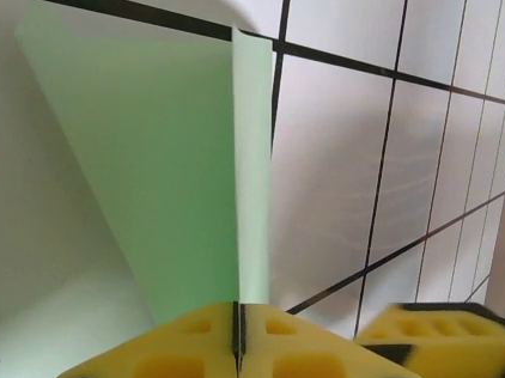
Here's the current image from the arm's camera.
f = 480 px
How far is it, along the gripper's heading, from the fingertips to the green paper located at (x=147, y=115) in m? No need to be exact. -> 0.04
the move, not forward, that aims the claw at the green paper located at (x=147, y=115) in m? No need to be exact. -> left 0.02 and up 0.03
